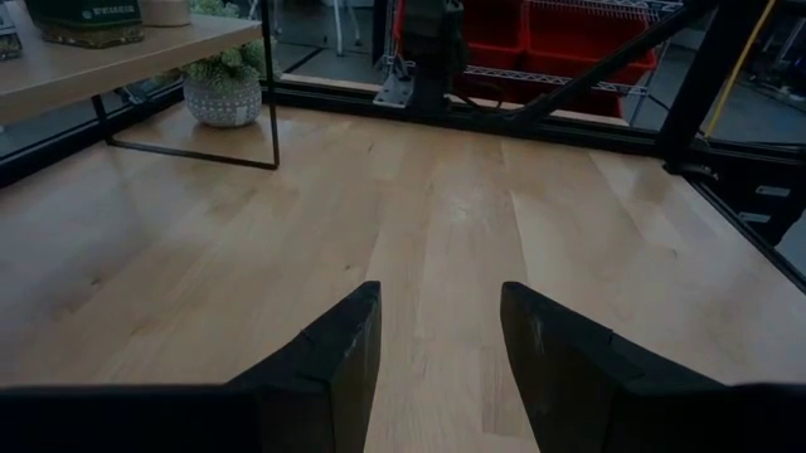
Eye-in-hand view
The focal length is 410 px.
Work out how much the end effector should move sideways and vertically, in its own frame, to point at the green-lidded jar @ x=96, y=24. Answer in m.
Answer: Left 0.183 metres / up 0.087 metres
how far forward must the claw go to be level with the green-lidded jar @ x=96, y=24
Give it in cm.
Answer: 15.4 centimetres
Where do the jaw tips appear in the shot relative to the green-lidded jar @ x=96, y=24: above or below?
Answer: Below
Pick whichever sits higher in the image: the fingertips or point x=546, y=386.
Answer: The fingertips
